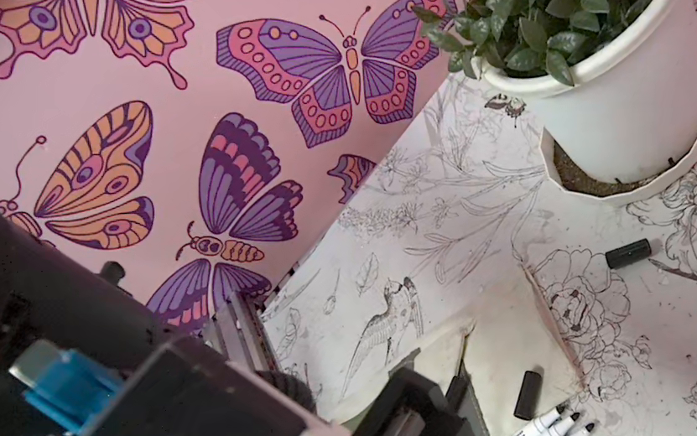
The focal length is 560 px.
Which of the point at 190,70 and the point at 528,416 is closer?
the point at 528,416

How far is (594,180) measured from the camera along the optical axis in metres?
0.463

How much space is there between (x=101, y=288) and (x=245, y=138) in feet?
1.885

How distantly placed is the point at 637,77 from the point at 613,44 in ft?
0.122

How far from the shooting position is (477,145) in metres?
0.611

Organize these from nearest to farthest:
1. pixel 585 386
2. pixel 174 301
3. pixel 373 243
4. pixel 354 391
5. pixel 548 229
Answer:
pixel 585 386 → pixel 548 229 → pixel 354 391 → pixel 373 243 → pixel 174 301

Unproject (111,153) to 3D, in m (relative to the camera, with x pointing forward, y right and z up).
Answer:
(0.723, -0.242, 0.061)

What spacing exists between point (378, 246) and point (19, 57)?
374mm

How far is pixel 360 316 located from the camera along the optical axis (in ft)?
2.033

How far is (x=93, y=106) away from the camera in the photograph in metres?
0.700

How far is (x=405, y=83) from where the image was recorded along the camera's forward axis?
2.591 feet

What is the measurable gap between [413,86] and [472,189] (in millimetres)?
252

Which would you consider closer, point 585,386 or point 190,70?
point 585,386

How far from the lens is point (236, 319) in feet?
2.634

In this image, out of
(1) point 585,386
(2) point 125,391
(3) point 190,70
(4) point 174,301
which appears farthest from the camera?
(4) point 174,301

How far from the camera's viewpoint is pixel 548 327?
425 millimetres

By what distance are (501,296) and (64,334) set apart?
373 millimetres

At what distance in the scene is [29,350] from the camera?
0.374 feet

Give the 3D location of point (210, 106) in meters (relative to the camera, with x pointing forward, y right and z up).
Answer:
(0.732, -0.144, 0.115)

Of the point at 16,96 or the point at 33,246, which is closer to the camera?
the point at 33,246

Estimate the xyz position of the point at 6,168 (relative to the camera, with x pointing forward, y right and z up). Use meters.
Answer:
(0.701, -0.329, 0.041)

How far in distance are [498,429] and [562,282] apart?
0.125 metres

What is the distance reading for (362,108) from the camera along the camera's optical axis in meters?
0.786
